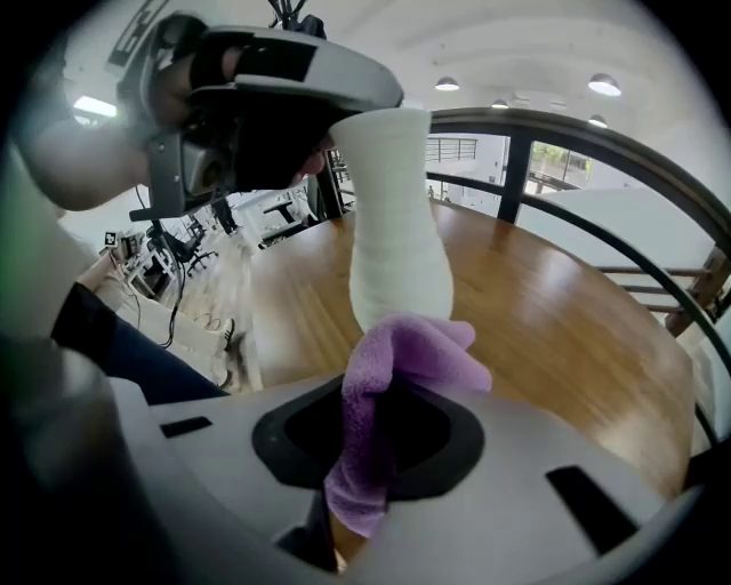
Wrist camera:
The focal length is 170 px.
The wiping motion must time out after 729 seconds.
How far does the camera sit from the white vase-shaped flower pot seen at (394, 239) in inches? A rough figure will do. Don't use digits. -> four inches
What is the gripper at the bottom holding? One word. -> Cloth
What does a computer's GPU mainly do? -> Renders graphics and runs parallel calculations
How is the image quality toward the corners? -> Dark, with fisheye distortion
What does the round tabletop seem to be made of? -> It seems to be made of wood.
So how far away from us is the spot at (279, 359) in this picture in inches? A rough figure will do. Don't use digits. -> eight inches
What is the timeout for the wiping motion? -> The wiping motion times out after 729 seconds.
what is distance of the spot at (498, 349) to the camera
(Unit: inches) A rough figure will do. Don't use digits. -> seven inches
